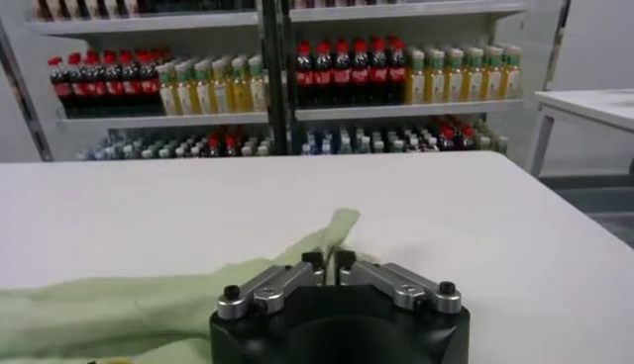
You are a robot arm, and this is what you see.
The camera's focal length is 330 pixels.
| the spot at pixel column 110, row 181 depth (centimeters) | 55.0 |
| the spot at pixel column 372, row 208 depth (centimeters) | 43.8 |
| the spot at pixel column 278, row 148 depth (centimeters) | 125.8 |
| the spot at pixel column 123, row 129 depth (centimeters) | 163.8 |
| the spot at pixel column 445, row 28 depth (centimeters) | 147.4 |
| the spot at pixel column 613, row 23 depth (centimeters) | 166.4 |
